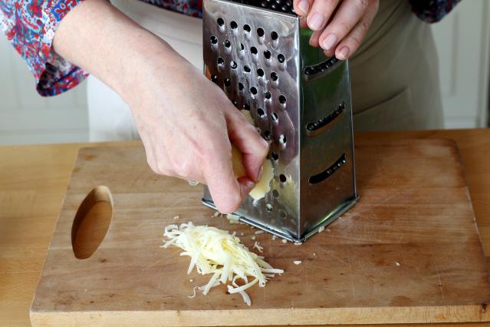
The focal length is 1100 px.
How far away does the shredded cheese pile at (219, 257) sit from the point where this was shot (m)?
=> 0.849 m
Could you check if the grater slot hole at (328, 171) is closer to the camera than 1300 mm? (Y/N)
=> Y
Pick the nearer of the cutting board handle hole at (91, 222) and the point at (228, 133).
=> the point at (228, 133)
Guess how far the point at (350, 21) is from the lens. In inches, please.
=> 32.9 in
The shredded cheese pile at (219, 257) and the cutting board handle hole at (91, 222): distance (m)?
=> 0.144 m
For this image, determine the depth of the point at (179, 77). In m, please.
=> 0.806 m
